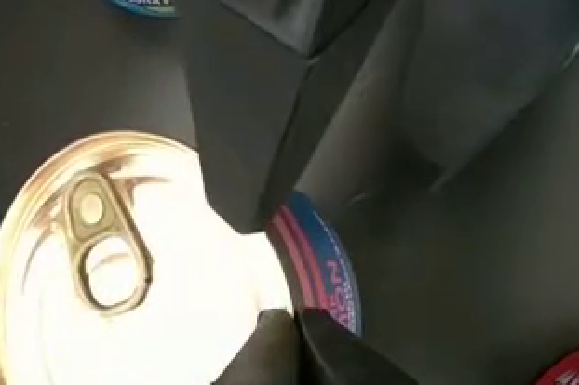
How far away does the gold-lidded can near (133, 287) sit from the point where this was shot? Use cm. Roughly is fine. Answer in a sentence. Answer: The distance from the camera to the gold-lidded can near (133, 287) comes out to 11 centimeters.
Guess the length of the gold pull-tab lid near (99, 220). Use cm. Roughly is fine. Answer in a sentence. Answer: A ruler laid along the gold pull-tab lid near (99, 220) would read about 3 centimeters.
please estimate depth for the gold pull-tab lid near (99, 220)
Use cm. Roughly is fine. Answer in a sentence. Answer: The gold pull-tab lid near (99, 220) sits 11 centimeters from the camera.
